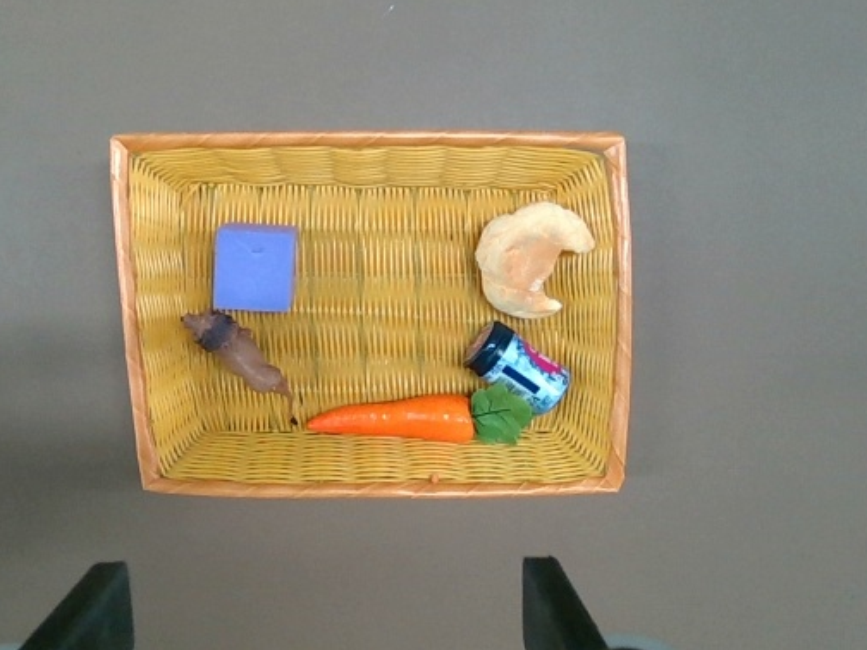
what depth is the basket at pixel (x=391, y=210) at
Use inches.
It's about 22.0 inches away.
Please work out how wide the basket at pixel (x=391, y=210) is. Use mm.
About 392 millimeters, judging by the image.
